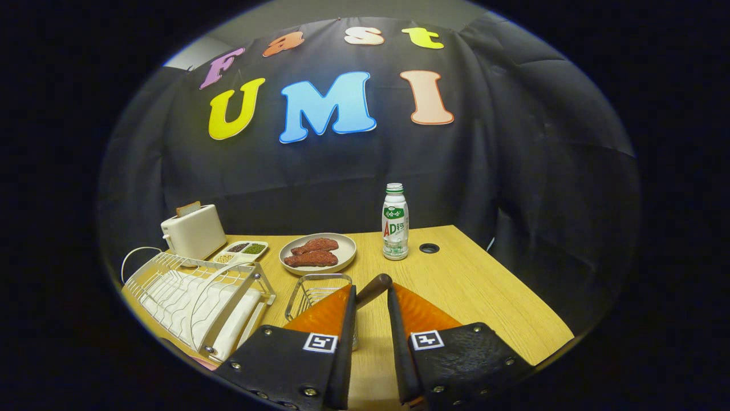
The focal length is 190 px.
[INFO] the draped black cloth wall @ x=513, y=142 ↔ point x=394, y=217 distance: 58.4 cm
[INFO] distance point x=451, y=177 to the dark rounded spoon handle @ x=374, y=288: 58.5 cm
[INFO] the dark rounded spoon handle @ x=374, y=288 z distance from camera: 11.9 cm
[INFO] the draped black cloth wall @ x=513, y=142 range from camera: 49.4 cm
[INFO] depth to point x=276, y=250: 49.5 cm
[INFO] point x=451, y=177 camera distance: 59.3 cm
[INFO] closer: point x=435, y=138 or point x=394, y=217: point x=394, y=217
